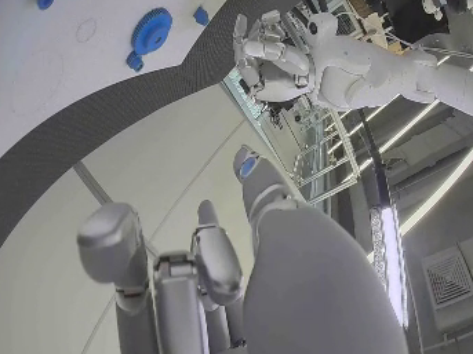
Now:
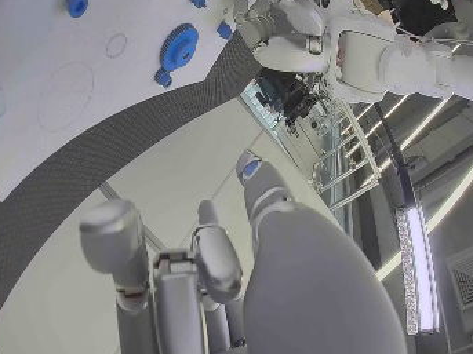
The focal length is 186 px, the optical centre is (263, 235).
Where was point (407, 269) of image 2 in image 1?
[379, 267]
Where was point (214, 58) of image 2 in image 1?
[190, 43]
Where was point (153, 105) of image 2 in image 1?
[125, 88]
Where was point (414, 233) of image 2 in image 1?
[387, 233]
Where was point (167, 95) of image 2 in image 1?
[140, 79]
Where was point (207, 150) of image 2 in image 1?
[186, 135]
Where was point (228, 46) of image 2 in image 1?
[206, 31]
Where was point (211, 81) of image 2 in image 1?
[189, 66]
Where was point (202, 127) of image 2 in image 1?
[182, 111]
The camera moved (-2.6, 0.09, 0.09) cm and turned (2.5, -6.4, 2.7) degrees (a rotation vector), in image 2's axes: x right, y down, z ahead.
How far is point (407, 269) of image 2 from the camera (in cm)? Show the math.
Same point in image 1: (379, 267)
Lens distortion: too large to triangulate
Depth by eye ≈ 54.5 cm
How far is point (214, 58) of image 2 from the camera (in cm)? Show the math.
Same point in image 1: (190, 43)
Lens distortion: too large to triangulate
Depth by eye ≈ 31.7 cm
